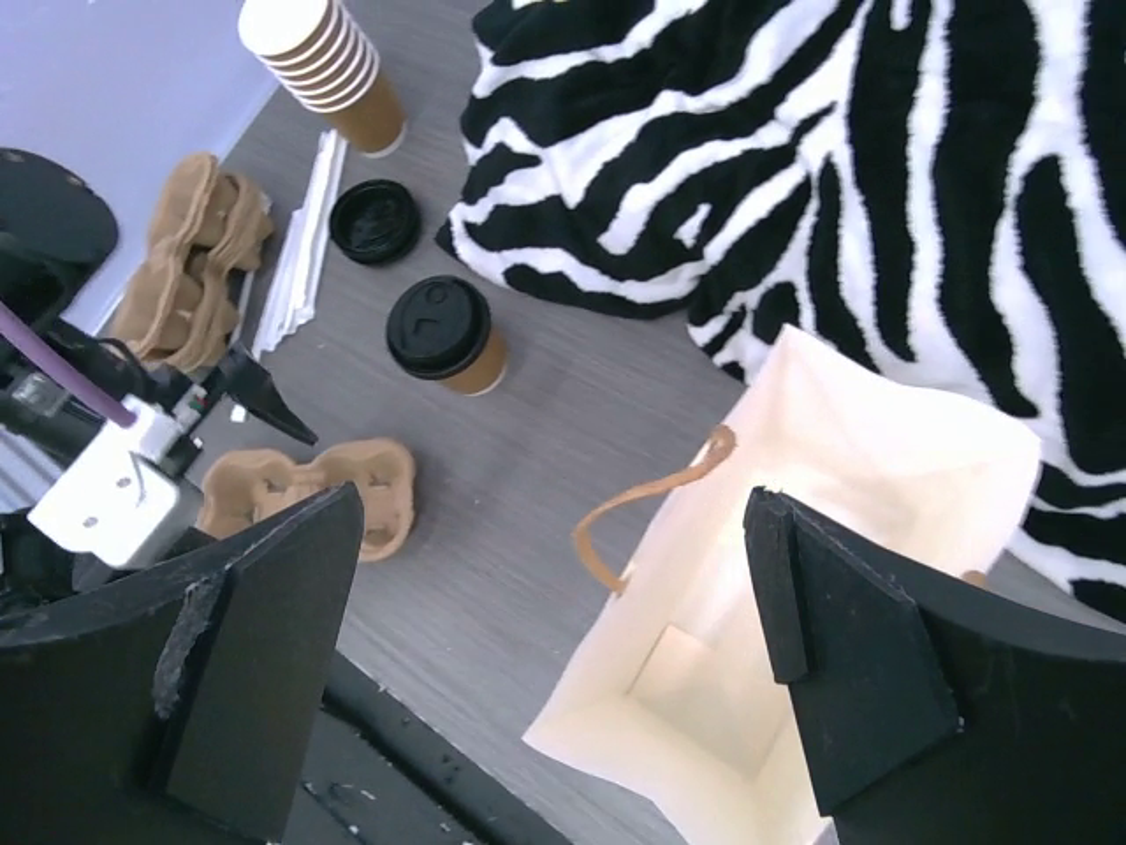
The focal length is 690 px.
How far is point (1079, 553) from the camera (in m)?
0.47
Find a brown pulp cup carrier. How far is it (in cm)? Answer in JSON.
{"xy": [248, 484], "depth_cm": 65.0}
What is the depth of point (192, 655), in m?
0.08
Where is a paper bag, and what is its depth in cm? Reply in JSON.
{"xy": [665, 705], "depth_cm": 52.1}
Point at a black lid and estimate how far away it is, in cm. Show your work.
Pixel: (440, 321)
Edges: (401, 366), (475, 291)
Span in the image = sqrt((475 - 401)^2 + (366 - 291)^2) = 105 px
Actual span ≈ 8.4 cm
Distance from the camera = focal length * actual span / span in the image = 690 * 8.4 / 105 = 55.2 cm
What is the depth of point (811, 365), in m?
0.32
